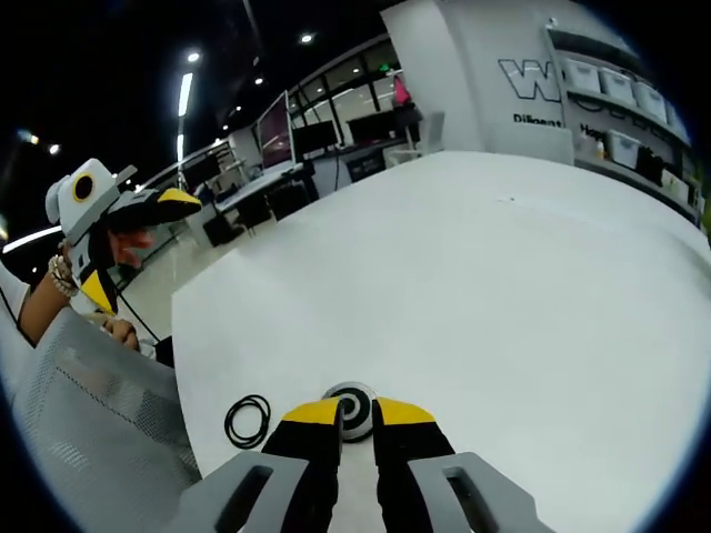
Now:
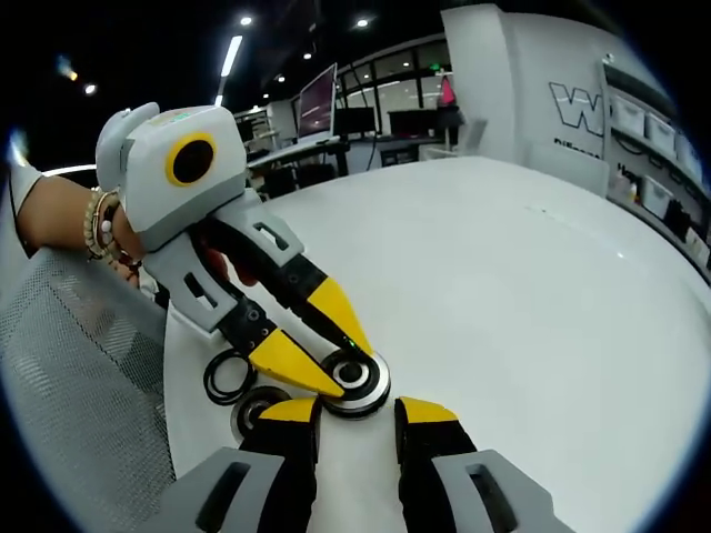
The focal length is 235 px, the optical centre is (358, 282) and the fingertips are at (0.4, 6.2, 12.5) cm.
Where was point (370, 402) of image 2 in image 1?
[364, 430]
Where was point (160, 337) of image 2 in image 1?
[171, 392]
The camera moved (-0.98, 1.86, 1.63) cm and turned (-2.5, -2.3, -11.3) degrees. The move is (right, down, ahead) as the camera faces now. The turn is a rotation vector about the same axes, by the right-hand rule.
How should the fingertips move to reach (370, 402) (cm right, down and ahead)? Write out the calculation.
Same point in image 1: (364, 430)
Lens distortion: too large to triangulate
Depth by eye ≈ 10.9 cm
Right of the camera ≈ 0.6 cm
Down from the camera ≈ 6.1 cm
From the fingertips = (right, down, depth) − fingertips = (0.6, 6.1, 10.9) − (0.4, 6.2, 12.5) = (0.2, -0.1, -1.6) cm
If I closed now, would that point be between the fingertips? yes
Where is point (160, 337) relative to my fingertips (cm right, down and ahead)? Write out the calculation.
Same point in image 1: (171, 392)
Lens distortion: too large to triangulate
Depth by eye ≈ 20.0 cm
Right of the camera ≈ -23.5 cm
Down from the camera ≈ 6.4 cm
From the fingertips = (right, down, depth) − fingertips = (-23.5, 6.4, 20.0) − (0.4, 6.2, 12.5) = (-23.9, 0.2, 7.5) cm
If I closed now, would that point be between the fingertips? no
